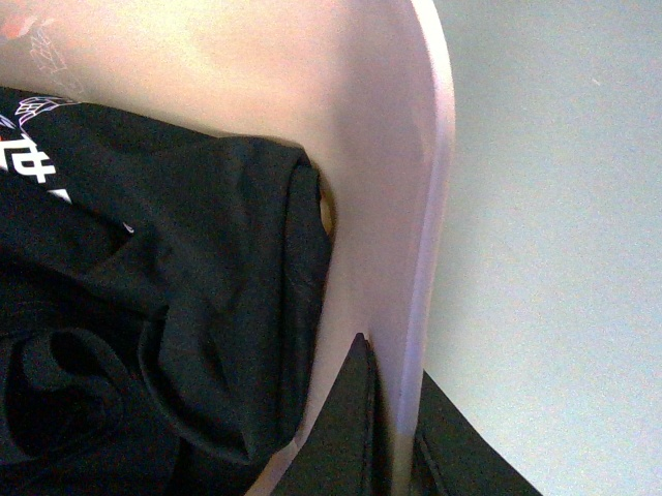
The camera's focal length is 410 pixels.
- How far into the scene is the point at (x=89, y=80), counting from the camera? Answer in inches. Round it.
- approx. 8 inches
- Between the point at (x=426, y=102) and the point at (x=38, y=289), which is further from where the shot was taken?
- the point at (x=38, y=289)
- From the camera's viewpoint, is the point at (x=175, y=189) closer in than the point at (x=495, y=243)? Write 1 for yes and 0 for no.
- 1
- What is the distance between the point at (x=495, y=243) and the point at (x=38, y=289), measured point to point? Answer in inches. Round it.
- approx. 12 inches
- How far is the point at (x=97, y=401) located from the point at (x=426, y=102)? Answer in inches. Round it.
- approx. 9 inches
